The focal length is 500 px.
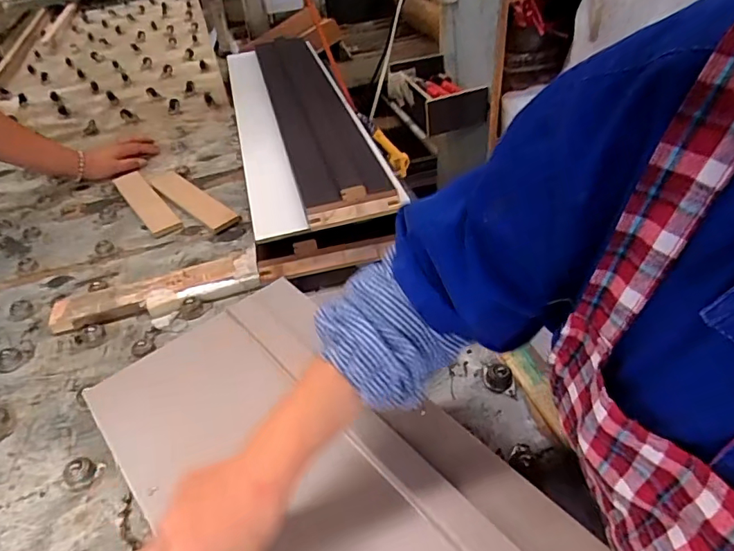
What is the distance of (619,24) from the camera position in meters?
0.91

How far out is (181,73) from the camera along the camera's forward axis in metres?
1.44

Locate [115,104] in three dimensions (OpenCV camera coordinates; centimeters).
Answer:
(-64.8, -44.1, 129.7)

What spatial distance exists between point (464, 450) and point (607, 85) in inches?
12.59

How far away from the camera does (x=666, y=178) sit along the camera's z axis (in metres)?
0.22

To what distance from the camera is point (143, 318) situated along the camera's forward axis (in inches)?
26.32

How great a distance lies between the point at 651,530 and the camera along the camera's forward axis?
264 mm

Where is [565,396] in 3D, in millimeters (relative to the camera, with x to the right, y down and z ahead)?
(125, 77, 317)

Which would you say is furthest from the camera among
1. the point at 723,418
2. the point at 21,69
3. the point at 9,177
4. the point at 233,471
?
the point at 21,69

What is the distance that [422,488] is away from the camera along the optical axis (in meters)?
0.41

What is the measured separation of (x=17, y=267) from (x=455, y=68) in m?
0.90

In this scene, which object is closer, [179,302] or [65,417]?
[65,417]

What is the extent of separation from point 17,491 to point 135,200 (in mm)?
531

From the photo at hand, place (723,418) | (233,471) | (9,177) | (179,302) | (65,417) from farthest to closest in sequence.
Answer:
1. (9,177)
2. (179,302)
3. (65,417)
4. (233,471)
5. (723,418)

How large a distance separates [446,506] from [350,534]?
8.0cm

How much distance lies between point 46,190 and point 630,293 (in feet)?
3.46

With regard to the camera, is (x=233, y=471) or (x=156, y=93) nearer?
(x=233, y=471)

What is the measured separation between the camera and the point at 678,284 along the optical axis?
0.23 metres

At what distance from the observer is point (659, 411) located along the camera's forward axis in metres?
0.24

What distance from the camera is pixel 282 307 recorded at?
0.60 m

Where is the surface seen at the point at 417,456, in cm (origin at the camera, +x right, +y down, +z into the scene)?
(4.4, 15.6, 43.4)

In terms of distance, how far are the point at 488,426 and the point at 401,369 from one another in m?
0.19

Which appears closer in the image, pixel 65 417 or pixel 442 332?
pixel 442 332
